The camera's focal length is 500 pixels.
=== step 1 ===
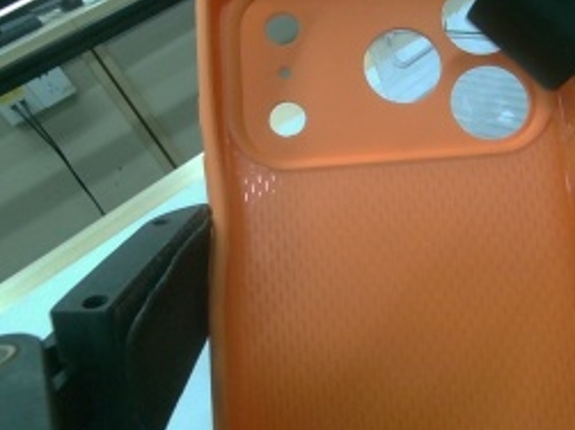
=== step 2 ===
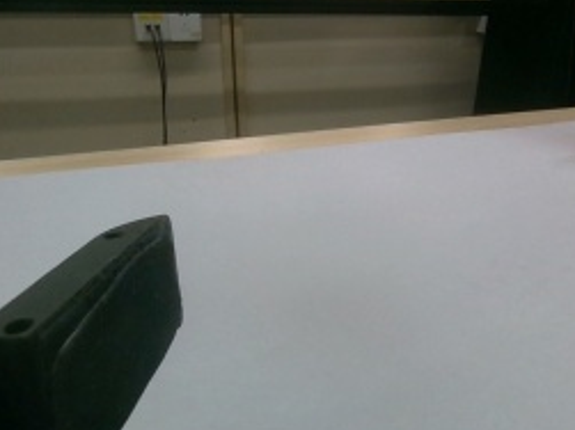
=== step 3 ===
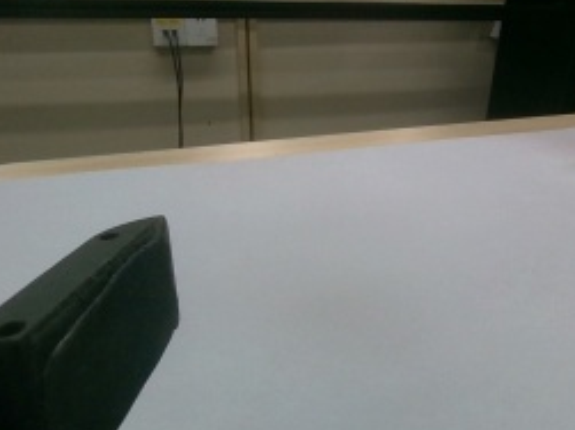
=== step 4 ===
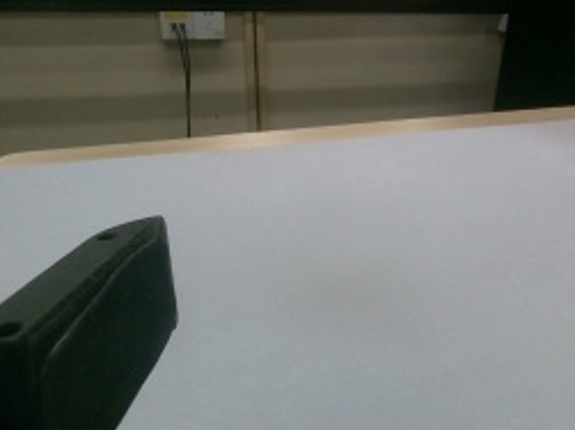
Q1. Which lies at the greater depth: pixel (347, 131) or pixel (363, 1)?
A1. pixel (363, 1)

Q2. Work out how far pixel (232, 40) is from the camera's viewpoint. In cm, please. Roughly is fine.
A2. 145

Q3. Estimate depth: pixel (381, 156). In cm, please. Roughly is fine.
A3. 44

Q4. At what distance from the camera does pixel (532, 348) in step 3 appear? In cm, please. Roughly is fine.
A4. 23

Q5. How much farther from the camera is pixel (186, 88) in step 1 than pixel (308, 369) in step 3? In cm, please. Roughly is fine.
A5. 126

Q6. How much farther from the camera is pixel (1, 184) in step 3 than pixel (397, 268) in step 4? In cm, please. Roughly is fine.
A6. 12

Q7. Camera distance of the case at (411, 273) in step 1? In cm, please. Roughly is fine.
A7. 9

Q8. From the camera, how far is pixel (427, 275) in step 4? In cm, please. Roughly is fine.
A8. 28

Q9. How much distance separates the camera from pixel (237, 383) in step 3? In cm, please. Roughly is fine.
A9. 22

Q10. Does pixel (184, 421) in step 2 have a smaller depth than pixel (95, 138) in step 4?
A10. yes

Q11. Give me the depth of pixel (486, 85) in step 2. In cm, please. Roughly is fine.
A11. 145

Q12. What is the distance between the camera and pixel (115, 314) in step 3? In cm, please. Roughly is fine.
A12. 8

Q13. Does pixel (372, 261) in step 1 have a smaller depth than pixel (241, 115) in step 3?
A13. yes

